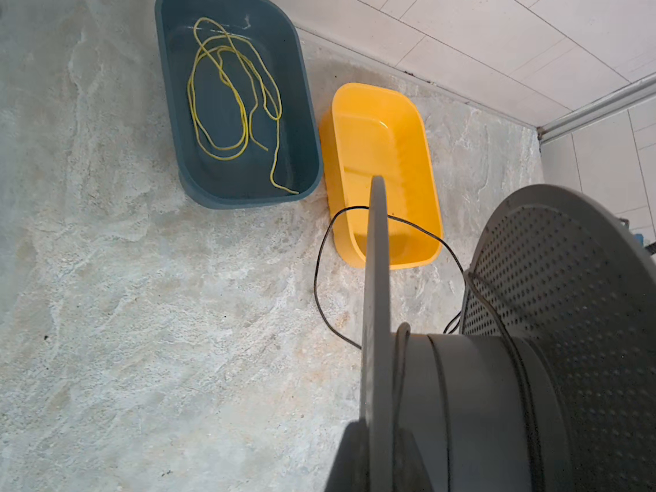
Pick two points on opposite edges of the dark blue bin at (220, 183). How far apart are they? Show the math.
Real span ≈ 16.4 cm
Edges: (168, 102), (306, 79)
Apparent span = sqrt((306 - 168)^2 + (102 - 79)^2) = 140 px
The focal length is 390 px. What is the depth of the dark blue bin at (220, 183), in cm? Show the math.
Distance from the camera = focal length * real span / apparent span = 390 * 16.4 / 140 = 45.7 cm
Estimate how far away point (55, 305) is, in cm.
35.7
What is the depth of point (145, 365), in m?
0.386
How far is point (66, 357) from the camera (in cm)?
35.3
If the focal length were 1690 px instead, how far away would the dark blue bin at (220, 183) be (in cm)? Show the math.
Distance from the camera = focal length * real span / apparent span = 1690 * 16.4 / 140 = 198.0 cm
